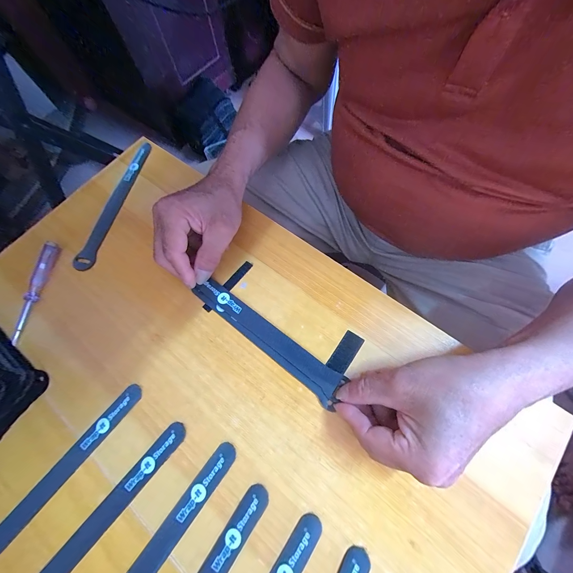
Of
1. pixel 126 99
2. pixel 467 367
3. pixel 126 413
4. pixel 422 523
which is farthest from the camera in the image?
pixel 126 99

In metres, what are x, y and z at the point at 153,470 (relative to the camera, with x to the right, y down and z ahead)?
(-0.119, 0.165, 0.236)

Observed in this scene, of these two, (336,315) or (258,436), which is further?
(336,315)

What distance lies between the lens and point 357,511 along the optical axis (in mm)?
219

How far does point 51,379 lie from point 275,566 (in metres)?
0.271

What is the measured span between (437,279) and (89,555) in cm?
45.6

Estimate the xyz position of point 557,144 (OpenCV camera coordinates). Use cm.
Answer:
(19.1, -10.0, 18.6)

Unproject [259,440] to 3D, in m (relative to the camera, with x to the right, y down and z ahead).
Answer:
(-0.025, 0.140, 0.241)

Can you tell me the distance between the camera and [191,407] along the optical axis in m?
0.255

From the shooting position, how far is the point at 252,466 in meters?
0.234

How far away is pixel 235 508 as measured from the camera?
0.224 meters

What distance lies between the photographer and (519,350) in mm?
188

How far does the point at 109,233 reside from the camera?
33.1 centimetres

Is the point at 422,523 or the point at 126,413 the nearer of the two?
the point at 422,523

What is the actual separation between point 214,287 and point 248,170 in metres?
0.144

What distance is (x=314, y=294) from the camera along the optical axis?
0.942 ft

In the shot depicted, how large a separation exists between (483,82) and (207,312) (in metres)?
0.304

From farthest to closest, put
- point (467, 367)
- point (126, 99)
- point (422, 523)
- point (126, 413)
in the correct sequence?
point (126, 99)
point (126, 413)
point (422, 523)
point (467, 367)

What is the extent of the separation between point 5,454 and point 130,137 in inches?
23.72

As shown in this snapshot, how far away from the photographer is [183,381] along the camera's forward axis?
263 millimetres

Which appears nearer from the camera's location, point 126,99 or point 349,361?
point 349,361

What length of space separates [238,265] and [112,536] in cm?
26.4

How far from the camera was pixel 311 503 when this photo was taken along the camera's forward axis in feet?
0.731
